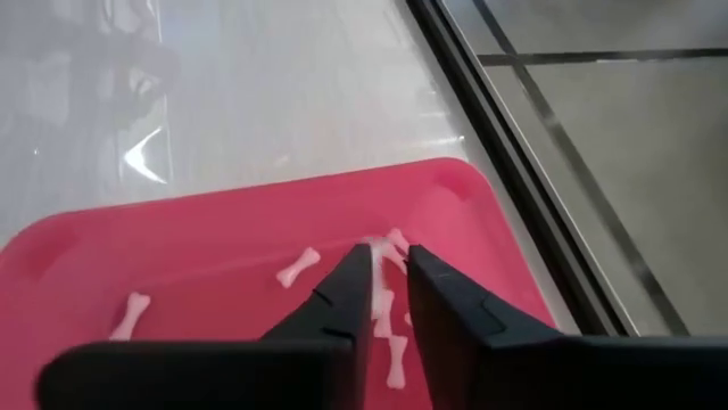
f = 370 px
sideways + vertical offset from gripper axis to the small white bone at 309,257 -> 1.5in left; 1.6in down
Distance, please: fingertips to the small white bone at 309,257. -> 3.9in
